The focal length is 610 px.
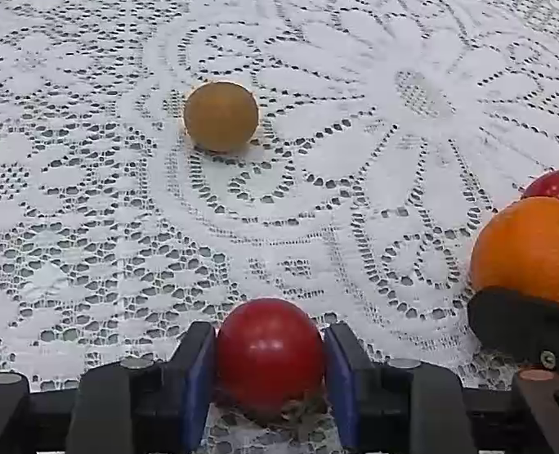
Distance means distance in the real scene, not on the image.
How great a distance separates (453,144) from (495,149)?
0.022 meters

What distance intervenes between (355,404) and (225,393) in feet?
0.176

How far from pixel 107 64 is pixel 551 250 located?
0.648 feet

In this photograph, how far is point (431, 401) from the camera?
93 mm

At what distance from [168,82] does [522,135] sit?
0.530 ft

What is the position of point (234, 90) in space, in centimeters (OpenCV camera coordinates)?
(-1.6, -5.0, 21.8)

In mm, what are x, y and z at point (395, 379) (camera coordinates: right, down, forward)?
(22, 29, 112)

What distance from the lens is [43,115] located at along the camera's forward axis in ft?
0.749

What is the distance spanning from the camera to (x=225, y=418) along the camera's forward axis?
0.530 feet

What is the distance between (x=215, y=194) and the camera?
8.45 inches

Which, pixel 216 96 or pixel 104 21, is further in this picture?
pixel 104 21

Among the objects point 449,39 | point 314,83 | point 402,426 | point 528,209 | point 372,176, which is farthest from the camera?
point 449,39

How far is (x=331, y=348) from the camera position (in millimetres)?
136

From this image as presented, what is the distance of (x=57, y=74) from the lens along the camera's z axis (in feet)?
0.812

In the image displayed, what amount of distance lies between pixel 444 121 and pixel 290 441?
0.161 m

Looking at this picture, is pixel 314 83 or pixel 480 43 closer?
pixel 314 83

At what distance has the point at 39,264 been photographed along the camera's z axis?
0.185 meters

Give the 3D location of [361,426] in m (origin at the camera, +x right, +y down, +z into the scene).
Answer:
(0.015, 0.036, 0.105)

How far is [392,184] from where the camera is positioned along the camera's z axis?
0.231 m

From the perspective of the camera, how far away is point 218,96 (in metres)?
0.216

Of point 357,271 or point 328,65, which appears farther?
point 328,65

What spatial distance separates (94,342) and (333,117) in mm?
136

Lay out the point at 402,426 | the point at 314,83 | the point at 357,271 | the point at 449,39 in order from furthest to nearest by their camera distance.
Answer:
the point at 449,39
the point at 314,83
the point at 357,271
the point at 402,426
